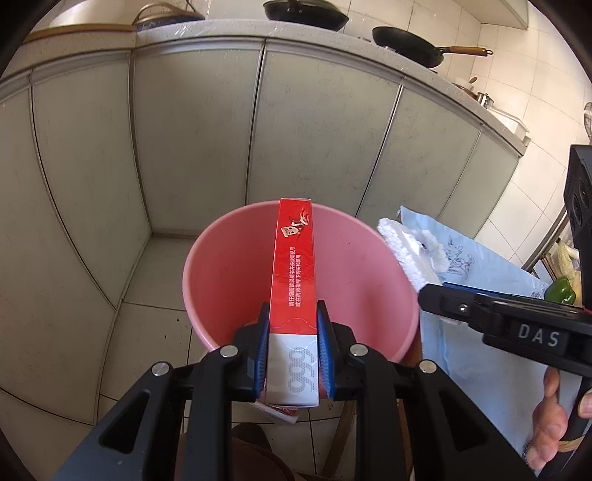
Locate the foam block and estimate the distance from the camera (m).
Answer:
(403, 252), 0.157 m

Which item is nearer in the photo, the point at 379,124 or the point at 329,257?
the point at 329,257

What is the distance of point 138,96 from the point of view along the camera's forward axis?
0.42 metres

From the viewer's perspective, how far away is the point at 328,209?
0.925ft

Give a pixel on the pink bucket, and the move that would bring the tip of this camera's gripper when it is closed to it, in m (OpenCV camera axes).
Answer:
(222, 266), offset (-0.080, -0.017, 0.116)

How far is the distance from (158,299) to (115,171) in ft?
1.38

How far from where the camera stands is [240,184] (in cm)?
68.6

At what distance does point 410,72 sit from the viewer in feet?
1.41

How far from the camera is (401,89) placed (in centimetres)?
48.2

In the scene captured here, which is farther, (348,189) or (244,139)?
(348,189)

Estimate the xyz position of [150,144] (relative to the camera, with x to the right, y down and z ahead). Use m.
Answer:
(-0.440, -0.325, 0.537)

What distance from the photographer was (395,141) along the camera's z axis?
0.61m

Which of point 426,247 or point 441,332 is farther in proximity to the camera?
point 426,247

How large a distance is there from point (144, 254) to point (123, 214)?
0.753ft

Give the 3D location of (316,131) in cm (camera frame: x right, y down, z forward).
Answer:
(6.4, -33.9, 58.4)

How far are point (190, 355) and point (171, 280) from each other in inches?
10.71

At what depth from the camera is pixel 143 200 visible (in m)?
0.67

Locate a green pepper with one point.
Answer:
(561, 291)

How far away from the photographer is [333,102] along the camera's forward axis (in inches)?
20.53

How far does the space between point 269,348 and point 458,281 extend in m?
0.28

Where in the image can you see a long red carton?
(294, 266)
